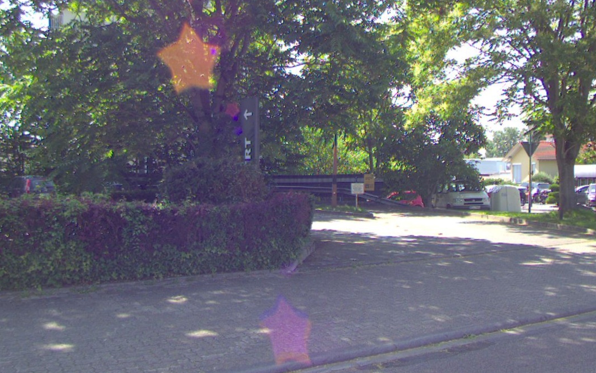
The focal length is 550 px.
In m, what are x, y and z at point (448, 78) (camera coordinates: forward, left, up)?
(24.69, -6.54, 4.54)

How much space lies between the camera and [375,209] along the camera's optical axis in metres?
24.1

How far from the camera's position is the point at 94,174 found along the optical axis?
11.9 m

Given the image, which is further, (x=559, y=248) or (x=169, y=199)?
(x=559, y=248)

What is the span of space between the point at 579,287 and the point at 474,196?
18.8 meters

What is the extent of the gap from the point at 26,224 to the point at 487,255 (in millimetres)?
8271

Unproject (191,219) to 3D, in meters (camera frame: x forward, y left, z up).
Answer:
(8.01, 1.57, -0.46)

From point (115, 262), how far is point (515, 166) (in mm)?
73814

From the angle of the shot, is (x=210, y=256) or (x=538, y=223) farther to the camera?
(x=538, y=223)

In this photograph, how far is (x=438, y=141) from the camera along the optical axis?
85.2 ft

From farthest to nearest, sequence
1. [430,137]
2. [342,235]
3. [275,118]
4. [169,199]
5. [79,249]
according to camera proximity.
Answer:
[430,137]
[342,235]
[275,118]
[169,199]
[79,249]

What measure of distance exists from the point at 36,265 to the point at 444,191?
2341 centimetres

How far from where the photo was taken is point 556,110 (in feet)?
67.7

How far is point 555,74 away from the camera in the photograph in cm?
1807

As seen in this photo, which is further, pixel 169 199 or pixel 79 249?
pixel 169 199

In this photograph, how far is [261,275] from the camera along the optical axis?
27.2 ft

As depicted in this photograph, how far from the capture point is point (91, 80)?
10.8 meters

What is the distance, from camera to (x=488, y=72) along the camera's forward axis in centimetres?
1936

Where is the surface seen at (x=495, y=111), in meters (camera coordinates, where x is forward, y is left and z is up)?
(19.20, -6.64, 2.44)

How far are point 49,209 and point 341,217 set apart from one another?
14276 mm

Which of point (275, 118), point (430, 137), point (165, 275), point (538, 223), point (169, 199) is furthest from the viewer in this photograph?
point (430, 137)

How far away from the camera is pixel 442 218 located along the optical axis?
19876 mm

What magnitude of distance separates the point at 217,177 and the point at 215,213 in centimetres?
101
